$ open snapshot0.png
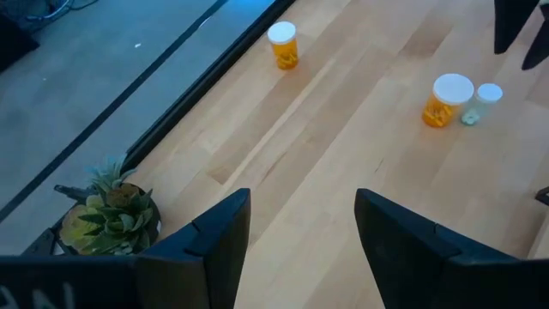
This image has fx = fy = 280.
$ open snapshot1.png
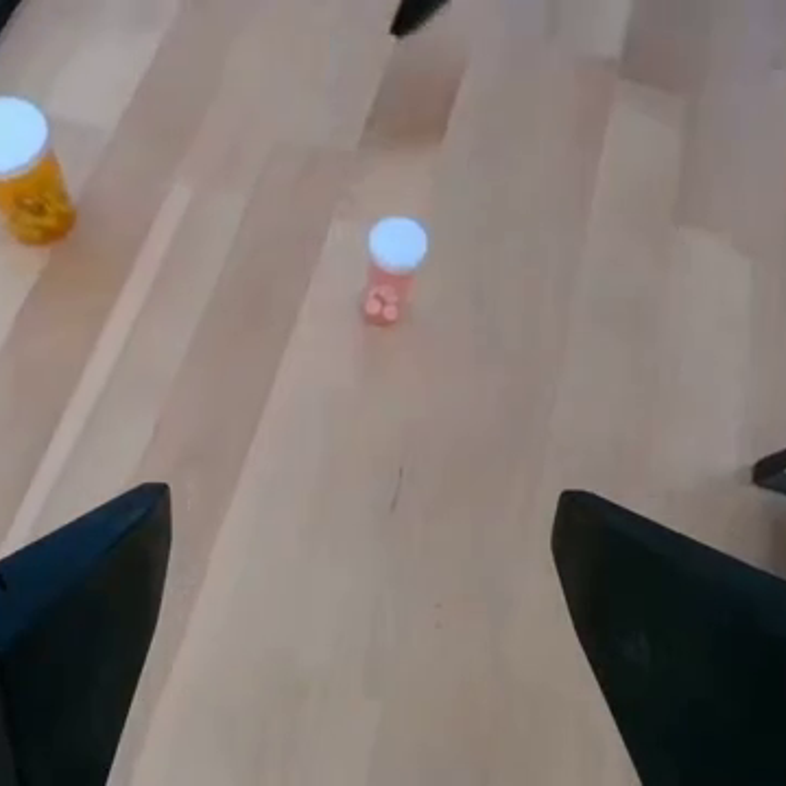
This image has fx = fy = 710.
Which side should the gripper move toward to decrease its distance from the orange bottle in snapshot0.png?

right

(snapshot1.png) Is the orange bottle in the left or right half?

left

